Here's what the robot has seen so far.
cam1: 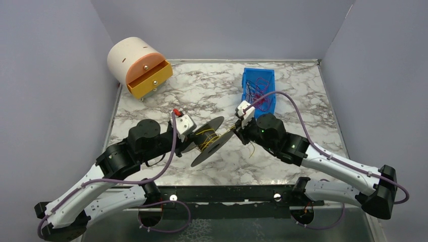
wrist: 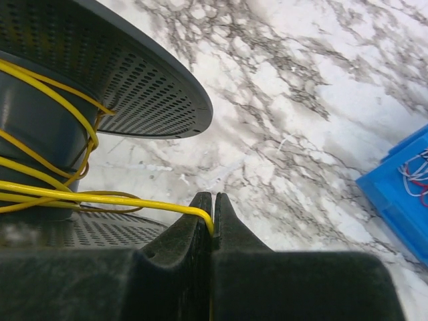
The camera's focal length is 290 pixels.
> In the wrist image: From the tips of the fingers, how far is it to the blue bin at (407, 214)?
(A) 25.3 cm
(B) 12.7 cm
(A)
